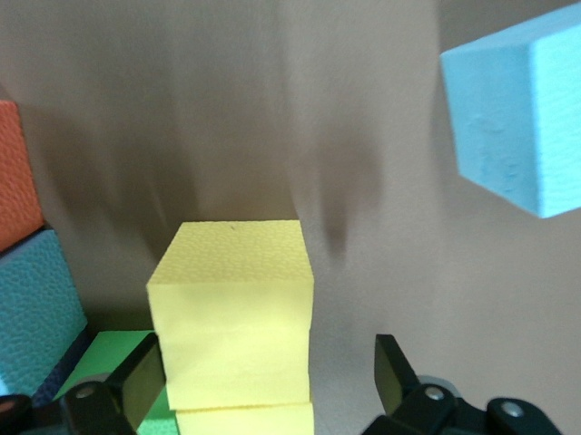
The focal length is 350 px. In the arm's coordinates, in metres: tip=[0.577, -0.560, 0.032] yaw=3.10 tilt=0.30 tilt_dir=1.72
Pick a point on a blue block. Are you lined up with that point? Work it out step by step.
Blue block: pixel (513, 81)
Where the gripper would land: (271, 354)
Gap right in the image ≈ 0.084 m
Gap up in the image ≈ 0.118 m
Image right, in the arm's axes = (cos(yaw), sin(yaw)) = (cos(3.10), sin(3.10)) = (-0.999, 0.042)
Image up, in the arm's axes = (-sin(yaw), cos(yaw)) = (-0.042, -0.999)
Move = gap right × image right + gap up × image up = 0.084 × (-0.999, 0.042) + 0.118 × (-0.042, -0.999) = (-0.089, -0.114) m
Target = tip + move = (0.577, -0.560) + (-0.089, -0.114) = (0.488, -0.674) m
Length of the move = √((-0.089)² + (-0.114)²) = 0.145 m
Lined up (within 0.02 m)? 0.145 ≥ 0.02, so no
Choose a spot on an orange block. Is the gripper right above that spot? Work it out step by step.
Orange block: pixel (21, 215)
Where the gripper would land: (271, 354)
Gap right in the image ≈ -0.113 m
Gap up in the image ≈ 0.063 m
Image right, in the arm's axes = (cos(yaw), sin(yaw)) = (cos(3.10), sin(3.10)) = (-0.999, 0.042)
Image up, in the arm's axes = (-sin(yaw), cos(yaw)) = (-0.042, -0.999)
Move = gap right × image right + gap up × image up = -0.113 × (-0.999, 0.042) + 0.063 × (-0.042, -0.999) = (0.110, -0.068) m
Target = tip + move = (0.577, -0.560) + (0.110, -0.068) = (0.687, -0.628) m
Length of the move = √(0.110² + (-0.068)²) = 0.129 m
Lined up (within 0.02 m)? 0.129 ≥ 0.02, so no
